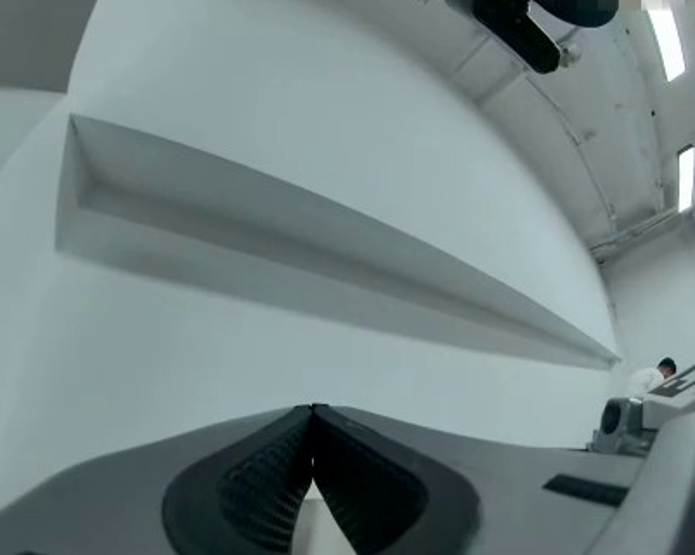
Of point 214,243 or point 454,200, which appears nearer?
point 214,243

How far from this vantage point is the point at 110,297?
29.7cm

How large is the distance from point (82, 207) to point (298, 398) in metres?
0.509

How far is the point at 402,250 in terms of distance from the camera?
0.542 metres

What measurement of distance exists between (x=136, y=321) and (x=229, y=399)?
0.634ft

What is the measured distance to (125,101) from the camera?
0.253 meters

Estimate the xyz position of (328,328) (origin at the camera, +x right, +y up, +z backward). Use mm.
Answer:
(-36, -101, -509)

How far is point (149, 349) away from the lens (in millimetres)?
316

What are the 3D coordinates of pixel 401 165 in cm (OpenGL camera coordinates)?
(12.0, 24.1, -54.7)

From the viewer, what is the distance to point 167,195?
371 mm

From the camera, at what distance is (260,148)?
0.360 metres

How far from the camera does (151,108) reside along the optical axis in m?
0.276

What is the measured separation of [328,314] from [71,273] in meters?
0.460

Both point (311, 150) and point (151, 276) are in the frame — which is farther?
point (311, 150)

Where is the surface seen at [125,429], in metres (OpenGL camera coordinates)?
(-0.313, -0.224, -0.263)

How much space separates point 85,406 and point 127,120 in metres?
0.414

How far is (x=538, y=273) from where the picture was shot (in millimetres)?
858

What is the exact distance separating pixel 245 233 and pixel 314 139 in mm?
215

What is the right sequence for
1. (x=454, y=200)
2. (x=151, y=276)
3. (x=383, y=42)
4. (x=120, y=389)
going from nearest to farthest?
(x=120, y=389), (x=151, y=276), (x=454, y=200), (x=383, y=42)

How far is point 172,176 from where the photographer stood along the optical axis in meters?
0.335

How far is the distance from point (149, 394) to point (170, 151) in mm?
360

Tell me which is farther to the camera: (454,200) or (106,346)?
(454,200)

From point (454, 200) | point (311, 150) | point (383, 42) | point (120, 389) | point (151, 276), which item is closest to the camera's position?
point (120, 389)
